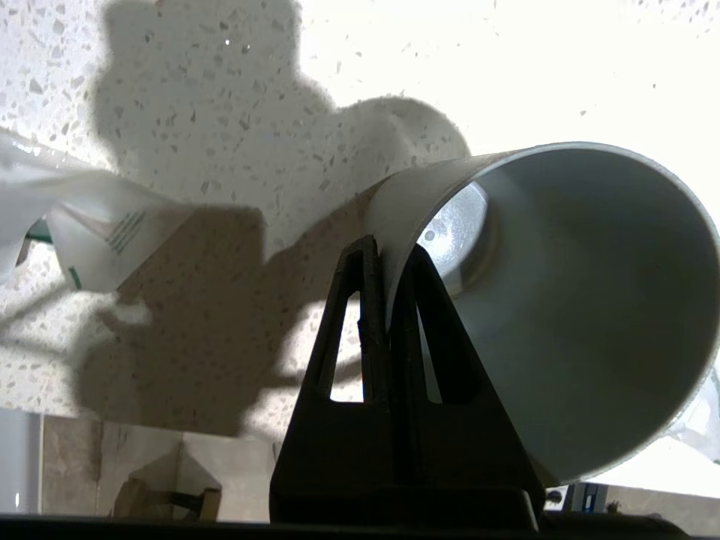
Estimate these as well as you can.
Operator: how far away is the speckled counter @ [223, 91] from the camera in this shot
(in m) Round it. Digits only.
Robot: 0.19
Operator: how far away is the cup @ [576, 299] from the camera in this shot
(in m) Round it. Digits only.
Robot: 0.16
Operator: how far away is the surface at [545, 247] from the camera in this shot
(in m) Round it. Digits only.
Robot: 0.17
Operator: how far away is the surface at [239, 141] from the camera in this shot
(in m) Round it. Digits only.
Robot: 0.20
